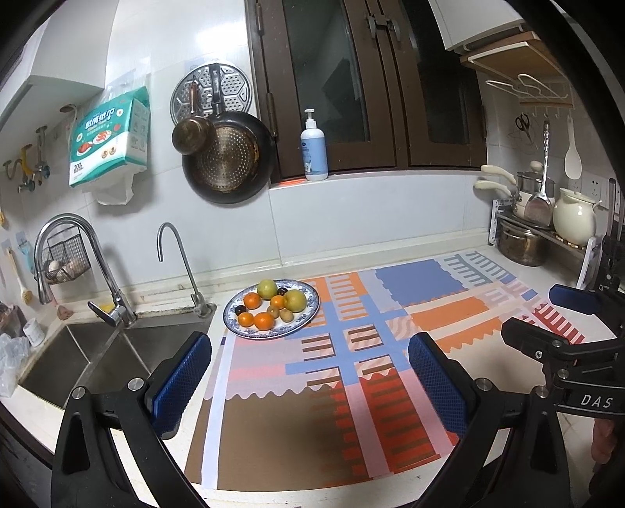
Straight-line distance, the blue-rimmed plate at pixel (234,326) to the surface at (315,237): 30.6 centimetres.
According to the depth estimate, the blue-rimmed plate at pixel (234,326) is 47.1 centimetres from the camera.
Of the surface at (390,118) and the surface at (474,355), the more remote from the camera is the surface at (390,118).
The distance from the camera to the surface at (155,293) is 62.3 centimetres.
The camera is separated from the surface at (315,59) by 48.3 centimetres.
